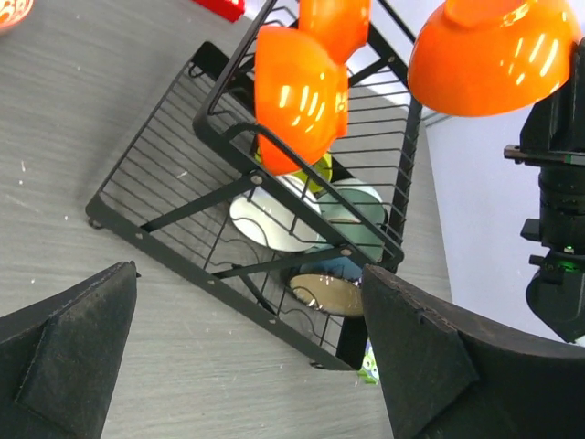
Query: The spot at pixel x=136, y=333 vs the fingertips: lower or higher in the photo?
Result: In the photo, the spot at pixel x=136, y=333 appears lower than the fingertips.
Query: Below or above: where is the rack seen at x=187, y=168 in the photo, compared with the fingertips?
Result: In the photo, the rack seen at x=187, y=168 is above the fingertips.
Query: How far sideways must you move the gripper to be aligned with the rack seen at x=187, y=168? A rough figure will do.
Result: Just about 9 cm left.
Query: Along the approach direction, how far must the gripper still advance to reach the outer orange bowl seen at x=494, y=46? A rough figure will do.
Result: I'd say 17 cm.
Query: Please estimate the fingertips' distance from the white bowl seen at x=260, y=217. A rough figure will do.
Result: 39 cm in a straight line.
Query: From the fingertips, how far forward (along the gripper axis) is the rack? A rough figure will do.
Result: About 31 cm along the axis.
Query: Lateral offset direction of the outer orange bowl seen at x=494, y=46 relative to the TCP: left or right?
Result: Going by the photo, right.
